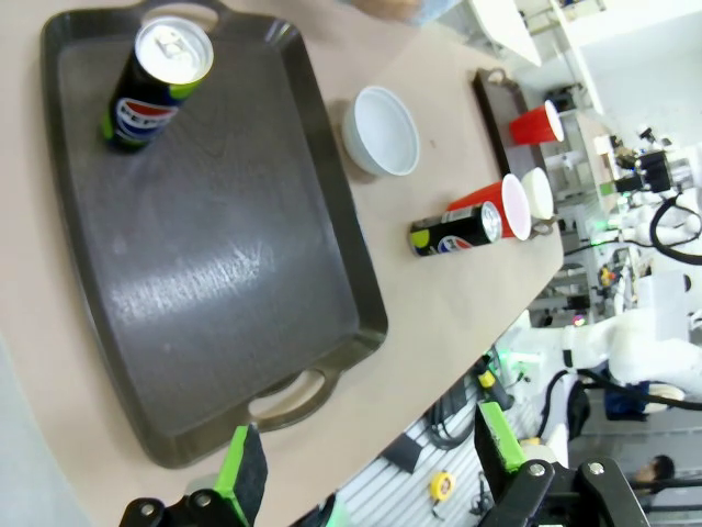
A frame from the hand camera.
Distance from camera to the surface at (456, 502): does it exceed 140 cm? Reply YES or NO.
NO
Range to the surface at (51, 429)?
21 cm
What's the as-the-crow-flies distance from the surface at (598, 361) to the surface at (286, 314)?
82 cm
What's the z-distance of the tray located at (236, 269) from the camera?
34 cm
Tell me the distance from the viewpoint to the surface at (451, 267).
59 cm
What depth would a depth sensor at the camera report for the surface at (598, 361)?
82 cm
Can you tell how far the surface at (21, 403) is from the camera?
20 cm
